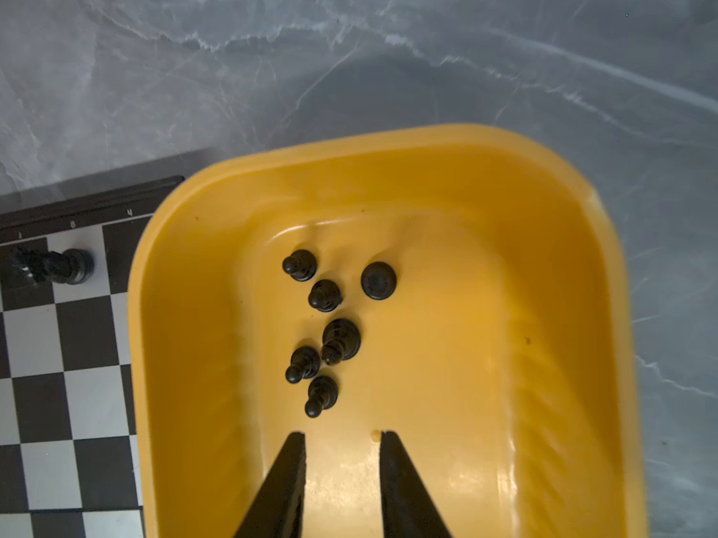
Input: As seen in the picture, which way should the gripper move horizontally to close the gap between itself and the black-and-white checkered board at column 18, row 484?
Output: left
Input: To get to the yellow tray at column 491, row 366 in this view, which way must the black-and-white checkered board at column 18, row 484 slide, left or right?
Output: right
Input: In the camera frame, which vertical direction should the end effector take to reach the black-and-white checkered board at column 18, row 484: down or up?
Output: down
Input: To place the yellow tray at column 491, row 366 at the black-and-white checkered board at column 18, row 484, would a person move it down or up in the picture?
Output: down
